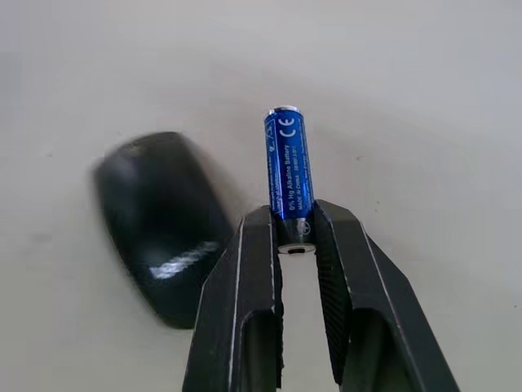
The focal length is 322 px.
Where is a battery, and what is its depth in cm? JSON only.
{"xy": [287, 163], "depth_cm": 10.1}
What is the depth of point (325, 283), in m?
0.07
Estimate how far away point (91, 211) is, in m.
0.16
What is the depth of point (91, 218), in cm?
15.9
